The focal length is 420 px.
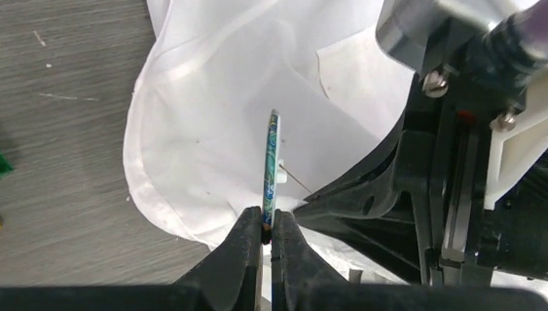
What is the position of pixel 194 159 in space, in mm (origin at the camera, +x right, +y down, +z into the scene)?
(-54, 3, 285)

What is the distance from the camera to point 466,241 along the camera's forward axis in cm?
12.6

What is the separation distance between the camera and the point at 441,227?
0.142 m

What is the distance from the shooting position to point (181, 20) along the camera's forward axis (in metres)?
0.290

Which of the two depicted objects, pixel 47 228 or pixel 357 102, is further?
pixel 357 102

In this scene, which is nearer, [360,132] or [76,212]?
[76,212]

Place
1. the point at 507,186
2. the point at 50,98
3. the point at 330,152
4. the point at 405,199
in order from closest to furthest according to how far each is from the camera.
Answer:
the point at 507,186 → the point at 405,199 → the point at 50,98 → the point at 330,152

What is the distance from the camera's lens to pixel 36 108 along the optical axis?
27.5cm

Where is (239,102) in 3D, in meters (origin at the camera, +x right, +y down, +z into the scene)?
(-0.025, -0.038, 0.305)

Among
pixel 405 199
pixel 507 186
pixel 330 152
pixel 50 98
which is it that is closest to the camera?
pixel 507 186

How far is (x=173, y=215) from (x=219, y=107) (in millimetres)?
88

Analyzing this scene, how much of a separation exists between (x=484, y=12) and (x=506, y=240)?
0.290 feet

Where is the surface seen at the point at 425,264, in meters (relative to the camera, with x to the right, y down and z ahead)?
(0.062, 0.044, 0.170)

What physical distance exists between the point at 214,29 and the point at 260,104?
6.2cm

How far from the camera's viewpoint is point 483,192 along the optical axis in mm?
126

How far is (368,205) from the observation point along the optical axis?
178 millimetres

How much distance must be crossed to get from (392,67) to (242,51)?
0.404 feet

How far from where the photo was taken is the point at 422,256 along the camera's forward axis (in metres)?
0.168

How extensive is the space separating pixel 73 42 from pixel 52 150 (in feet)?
0.241

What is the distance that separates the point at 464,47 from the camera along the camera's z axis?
0.304 ft

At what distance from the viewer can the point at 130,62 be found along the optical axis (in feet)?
0.953

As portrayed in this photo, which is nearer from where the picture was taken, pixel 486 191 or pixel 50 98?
pixel 486 191

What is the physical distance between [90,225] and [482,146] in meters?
0.254
